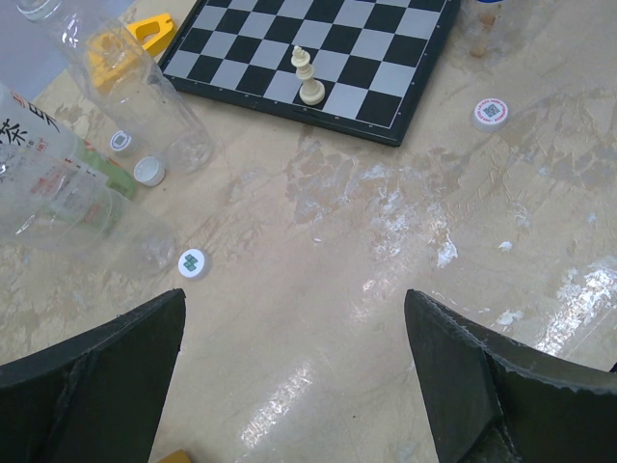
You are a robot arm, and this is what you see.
With scissors working up from the picture's bottom, which of the bottle near <117, 74> or the cap near <194, 264> do they reach first?
Answer: The cap
If the cap near <194, 264> were pushed a little toward the left edge of the frame, would it get farther from the centre?
Answer: Yes
